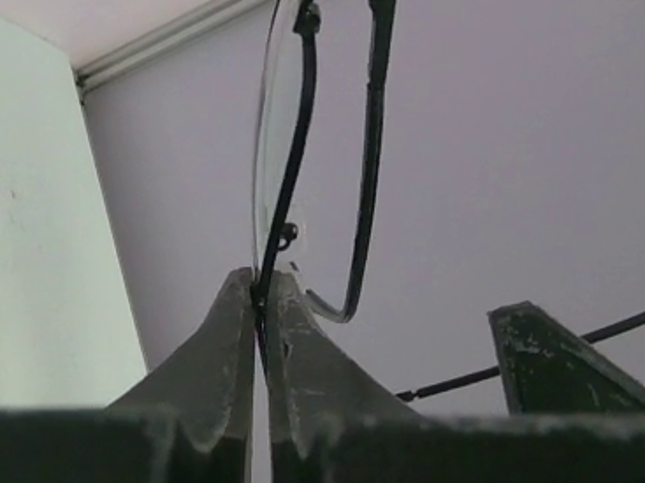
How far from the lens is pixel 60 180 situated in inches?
30.07

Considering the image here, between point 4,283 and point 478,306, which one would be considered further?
point 478,306

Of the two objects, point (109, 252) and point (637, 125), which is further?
point (109, 252)

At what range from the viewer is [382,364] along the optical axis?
0.809m

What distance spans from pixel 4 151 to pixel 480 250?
52.7 cm

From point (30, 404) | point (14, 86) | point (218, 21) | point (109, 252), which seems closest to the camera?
point (30, 404)

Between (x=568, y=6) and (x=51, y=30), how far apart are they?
2.041 feet

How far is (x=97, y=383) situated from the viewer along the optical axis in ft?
2.316

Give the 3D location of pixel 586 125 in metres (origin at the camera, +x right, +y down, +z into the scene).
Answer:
(0.288, -0.129, 0.769)

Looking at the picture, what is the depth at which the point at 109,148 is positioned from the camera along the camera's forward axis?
0.933 metres

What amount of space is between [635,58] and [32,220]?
0.671 m

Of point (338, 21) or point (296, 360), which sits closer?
point (296, 360)

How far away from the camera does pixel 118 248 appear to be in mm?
909

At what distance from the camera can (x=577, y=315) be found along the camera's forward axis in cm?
75.7

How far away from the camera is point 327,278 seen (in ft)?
2.749

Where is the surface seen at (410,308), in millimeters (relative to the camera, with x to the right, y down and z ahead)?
(99, 75, 805)

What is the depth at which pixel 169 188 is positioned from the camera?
903mm

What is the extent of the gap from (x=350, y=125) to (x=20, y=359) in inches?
18.13

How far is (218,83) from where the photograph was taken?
0.897 meters

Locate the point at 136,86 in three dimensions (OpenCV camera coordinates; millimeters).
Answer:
(-262, -217, 932)

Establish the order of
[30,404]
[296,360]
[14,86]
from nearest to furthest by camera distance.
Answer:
[296,360], [30,404], [14,86]

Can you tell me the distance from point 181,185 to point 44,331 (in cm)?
30.6

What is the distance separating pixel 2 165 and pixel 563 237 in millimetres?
598
